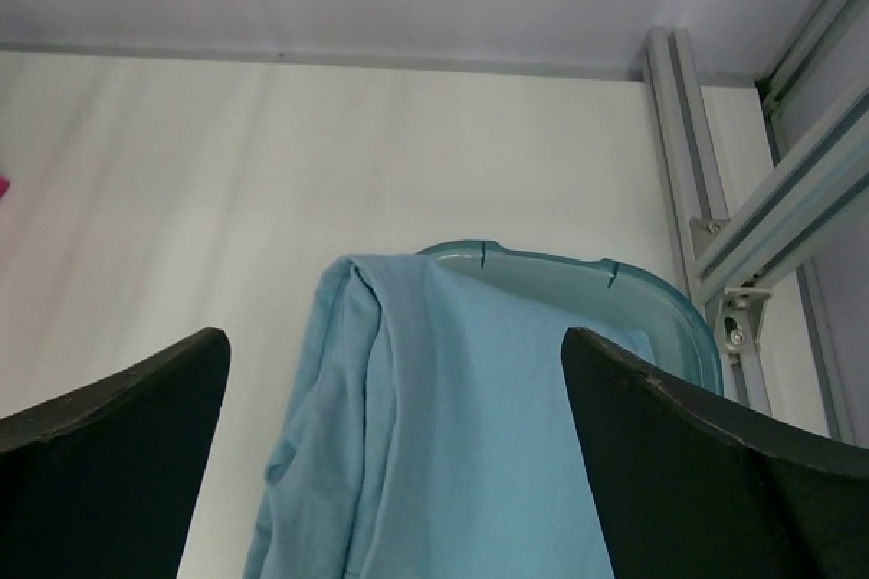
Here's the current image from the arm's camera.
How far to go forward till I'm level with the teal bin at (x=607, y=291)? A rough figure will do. About 7 inches.
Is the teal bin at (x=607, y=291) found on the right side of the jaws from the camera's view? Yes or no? Yes.
